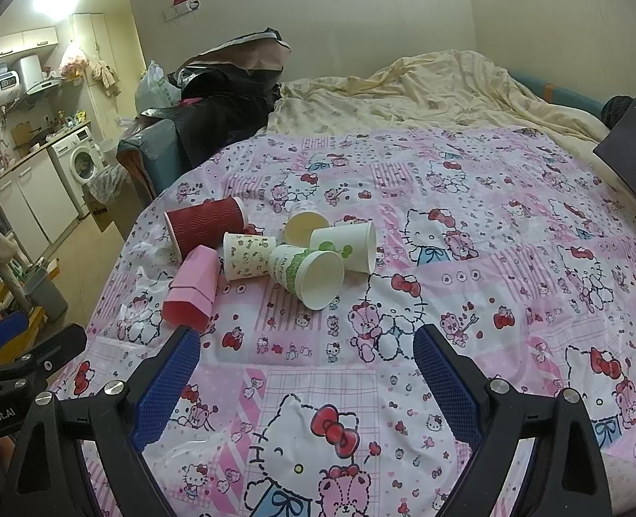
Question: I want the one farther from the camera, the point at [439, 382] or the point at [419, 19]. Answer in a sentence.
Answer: Of the point at [439, 382] and the point at [419, 19], the more distant from the viewpoint is the point at [419, 19].

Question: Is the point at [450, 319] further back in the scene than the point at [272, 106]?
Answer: No

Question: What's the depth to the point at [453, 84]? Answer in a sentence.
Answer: The z-distance from the camera to the point at [453, 84] is 1132 mm.

